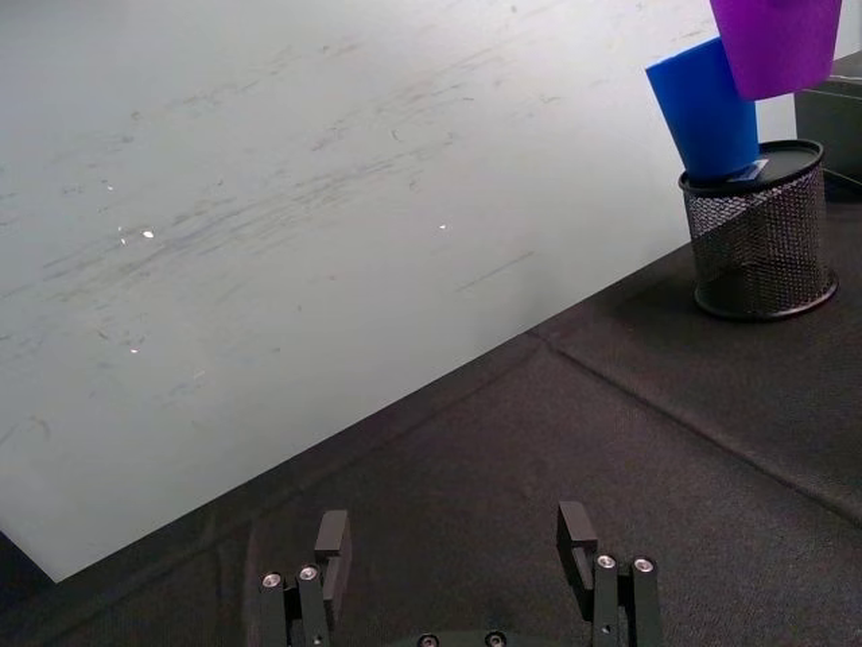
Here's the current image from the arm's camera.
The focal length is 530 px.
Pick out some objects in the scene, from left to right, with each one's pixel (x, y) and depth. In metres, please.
- blue plastic cup: [713, 128], 0.335 m
- black mesh pen holder: [758, 252], 0.341 m
- purple plastic cup: [773, 47], 0.282 m

